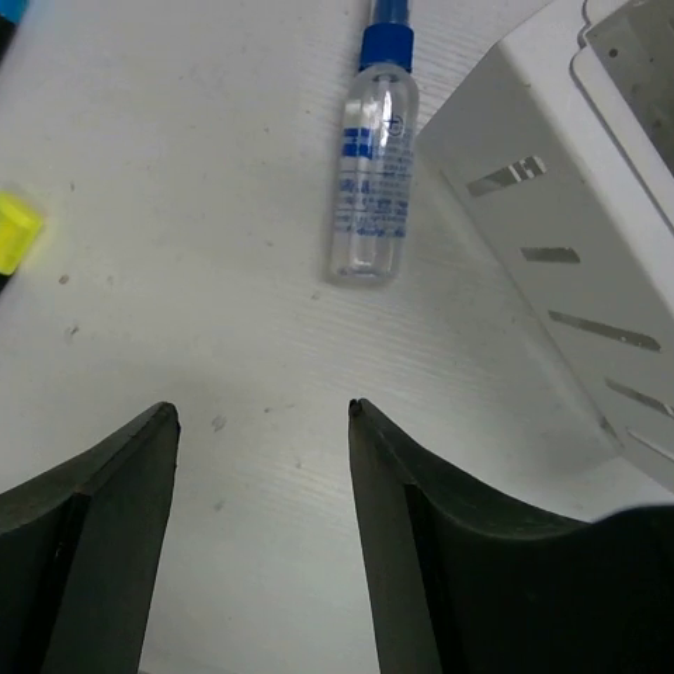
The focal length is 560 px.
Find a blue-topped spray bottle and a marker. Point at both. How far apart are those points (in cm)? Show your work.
Blue-topped spray bottle: pixel (384, 97), depth ≈ 23.6 cm
Marker: pixel (9, 225), depth ≈ 26.3 cm
Offset across the image ≈ 18.1 cm
Depth offset = 26.3 - 23.6 = 2.7 cm
Distance = √(offset across the image² + depth offset²) = √(18.1² + 2.7²) = 18.3 cm
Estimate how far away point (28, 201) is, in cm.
27.6
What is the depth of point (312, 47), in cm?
25.4
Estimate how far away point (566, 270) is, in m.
0.184
